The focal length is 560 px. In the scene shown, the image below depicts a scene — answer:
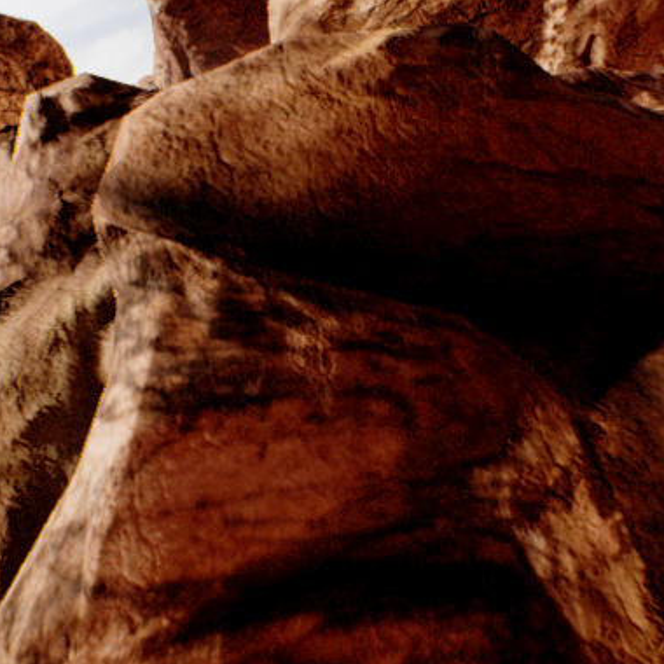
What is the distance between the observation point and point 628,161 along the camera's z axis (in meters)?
5.09

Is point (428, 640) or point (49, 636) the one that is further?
point (428, 640)

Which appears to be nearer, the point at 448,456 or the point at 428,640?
the point at 428,640

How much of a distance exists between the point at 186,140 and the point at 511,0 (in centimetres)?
2807

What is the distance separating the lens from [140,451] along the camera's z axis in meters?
4.18

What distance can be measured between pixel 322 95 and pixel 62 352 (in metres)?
3.79

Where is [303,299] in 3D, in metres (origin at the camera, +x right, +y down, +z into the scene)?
(-0.21, -0.28, 4.82)

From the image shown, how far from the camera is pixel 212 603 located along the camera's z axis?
3.76 metres

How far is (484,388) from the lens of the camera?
466 centimetres

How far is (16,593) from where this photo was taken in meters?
3.87

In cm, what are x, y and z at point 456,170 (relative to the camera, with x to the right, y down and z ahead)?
(113, -144, 481)

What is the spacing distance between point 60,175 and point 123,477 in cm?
575

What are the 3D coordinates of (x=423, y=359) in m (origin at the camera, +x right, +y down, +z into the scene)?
(0.80, 0.23, 4.67)

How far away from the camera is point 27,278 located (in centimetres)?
775

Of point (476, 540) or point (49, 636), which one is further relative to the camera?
point (476, 540)

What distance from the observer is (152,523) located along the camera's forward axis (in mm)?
3941

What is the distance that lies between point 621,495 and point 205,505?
311 centimetres

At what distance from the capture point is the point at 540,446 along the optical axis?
174 inches

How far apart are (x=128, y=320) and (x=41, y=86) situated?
3209cm

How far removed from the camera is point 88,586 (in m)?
3.72

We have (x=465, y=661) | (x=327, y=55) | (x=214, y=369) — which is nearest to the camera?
(x=465, y=661)

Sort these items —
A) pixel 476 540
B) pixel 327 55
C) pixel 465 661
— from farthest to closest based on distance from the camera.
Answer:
1. pixel 327 55
2. pixel 476 540
3. pixel 465 661

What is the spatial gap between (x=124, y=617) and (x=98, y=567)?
355 mm
